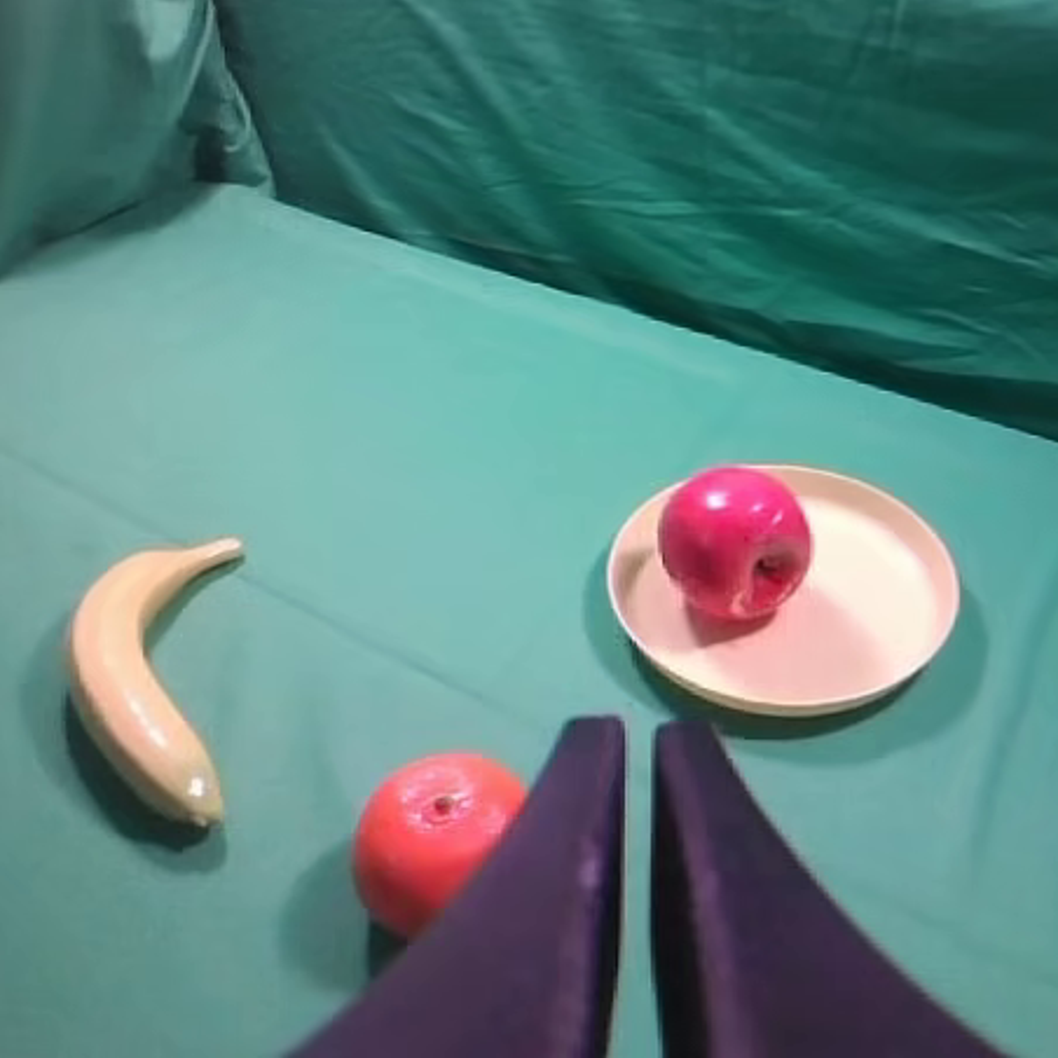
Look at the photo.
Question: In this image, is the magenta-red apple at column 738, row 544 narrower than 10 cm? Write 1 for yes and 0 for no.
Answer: 1

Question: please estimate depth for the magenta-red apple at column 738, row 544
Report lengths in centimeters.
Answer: It's about 57.1 cm away.

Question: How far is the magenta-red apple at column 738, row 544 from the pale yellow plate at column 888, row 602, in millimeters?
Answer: Roughly 109 mm in a straight line.

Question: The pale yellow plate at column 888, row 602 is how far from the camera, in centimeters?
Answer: The pale yellow plate at column 888, row 602 sits about 62.8 cm away.

